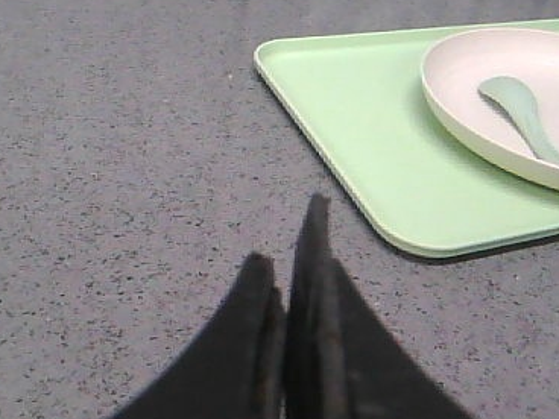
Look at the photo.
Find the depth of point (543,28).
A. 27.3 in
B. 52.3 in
A
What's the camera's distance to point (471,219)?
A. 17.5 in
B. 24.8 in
A
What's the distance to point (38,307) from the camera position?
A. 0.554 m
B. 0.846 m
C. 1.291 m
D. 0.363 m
D
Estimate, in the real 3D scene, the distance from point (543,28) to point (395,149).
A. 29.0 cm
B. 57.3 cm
A
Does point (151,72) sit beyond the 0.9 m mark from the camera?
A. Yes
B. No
B
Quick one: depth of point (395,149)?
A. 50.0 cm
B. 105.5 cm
A
